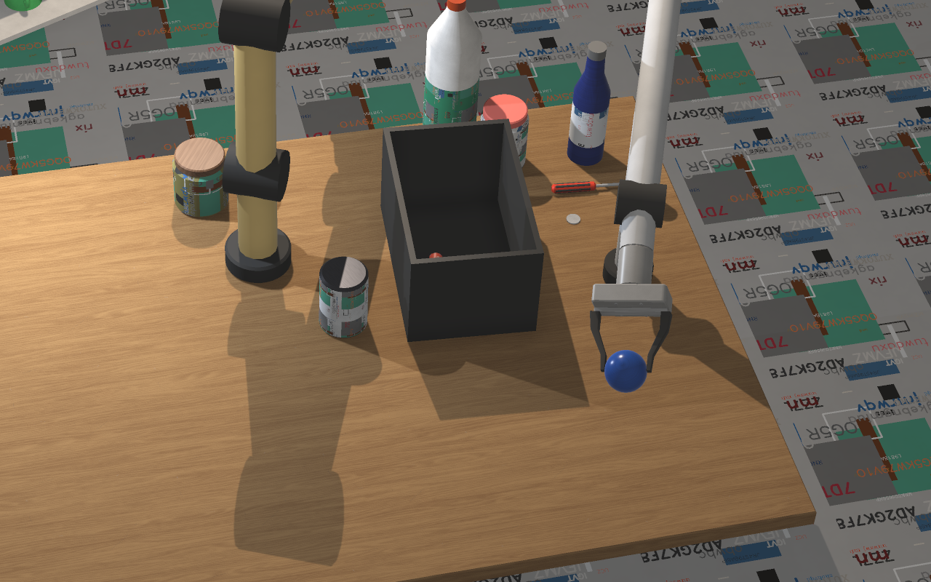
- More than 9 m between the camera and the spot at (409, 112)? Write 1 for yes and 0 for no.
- 0
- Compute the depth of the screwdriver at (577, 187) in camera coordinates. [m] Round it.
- 3.8 m.
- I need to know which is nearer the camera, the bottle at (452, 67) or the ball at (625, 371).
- The ball.
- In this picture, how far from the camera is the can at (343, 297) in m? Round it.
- 3.5 m.
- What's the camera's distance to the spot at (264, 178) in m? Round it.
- 3.5 m.
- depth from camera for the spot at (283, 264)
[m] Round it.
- 3.6 m.
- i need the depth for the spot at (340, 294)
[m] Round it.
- 3.5 m.
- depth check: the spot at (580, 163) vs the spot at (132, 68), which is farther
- The spot at (132, 68).
